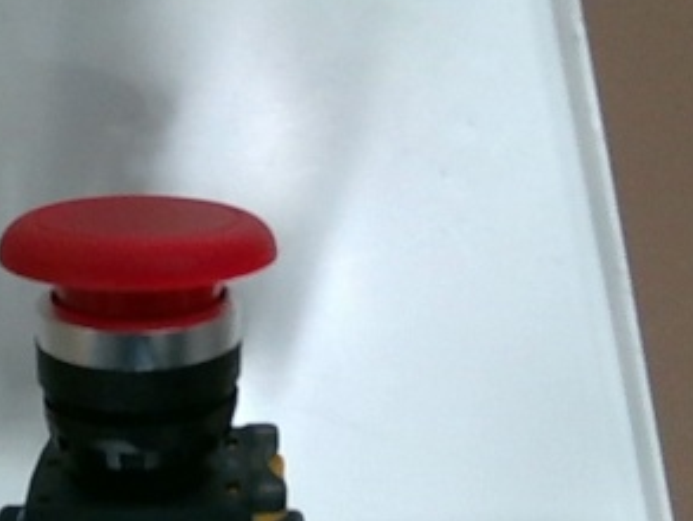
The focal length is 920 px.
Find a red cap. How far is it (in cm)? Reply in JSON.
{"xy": [128, 261], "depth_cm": 12.4}
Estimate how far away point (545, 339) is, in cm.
21.5
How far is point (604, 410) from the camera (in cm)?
22.1
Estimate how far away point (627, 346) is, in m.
0.223
